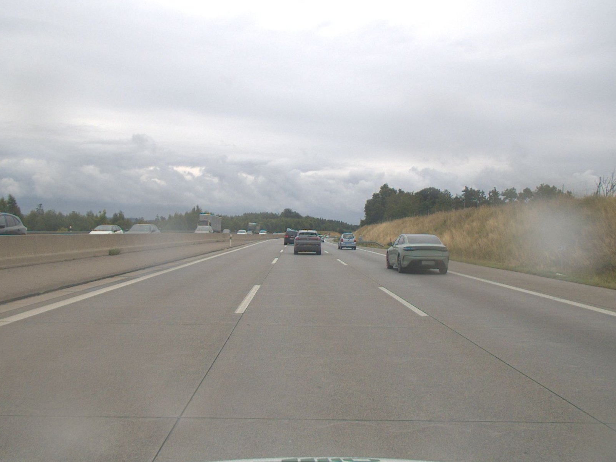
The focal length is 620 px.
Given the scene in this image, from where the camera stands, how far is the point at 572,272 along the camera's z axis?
23233mm

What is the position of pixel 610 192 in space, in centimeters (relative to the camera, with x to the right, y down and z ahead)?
(1677, -205, 3472)

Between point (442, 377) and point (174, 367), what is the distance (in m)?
2.95

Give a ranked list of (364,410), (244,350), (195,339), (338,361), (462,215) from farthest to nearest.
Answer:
(462,215), (195,339), (244,350), (338,361), (364,410)

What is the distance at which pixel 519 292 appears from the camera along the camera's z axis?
16397 millimetres

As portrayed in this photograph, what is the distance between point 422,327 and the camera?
10.2 meters

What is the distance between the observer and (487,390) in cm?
604

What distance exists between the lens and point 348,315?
11.4 meters

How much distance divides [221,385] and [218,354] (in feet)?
5.22

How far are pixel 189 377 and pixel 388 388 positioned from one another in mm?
2048

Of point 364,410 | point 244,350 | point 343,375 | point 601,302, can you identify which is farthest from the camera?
point 601,302

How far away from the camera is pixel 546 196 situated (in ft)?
146

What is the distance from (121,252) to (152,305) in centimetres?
1676

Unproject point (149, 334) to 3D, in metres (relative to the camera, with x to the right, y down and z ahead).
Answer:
(-2.34, 1.46, 9.16)

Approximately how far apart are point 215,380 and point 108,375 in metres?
1.15

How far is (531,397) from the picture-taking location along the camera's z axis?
585 cm

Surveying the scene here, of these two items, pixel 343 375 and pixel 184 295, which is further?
pixel 184 295

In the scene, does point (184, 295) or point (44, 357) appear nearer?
point (44, 357)

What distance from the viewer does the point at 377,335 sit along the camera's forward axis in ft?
30.7

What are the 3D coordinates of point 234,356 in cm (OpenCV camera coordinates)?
(-89, 146, 754)

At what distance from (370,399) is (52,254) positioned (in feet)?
58.0

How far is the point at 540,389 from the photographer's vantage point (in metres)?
6.19

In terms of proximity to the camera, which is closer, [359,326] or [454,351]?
[454,351]
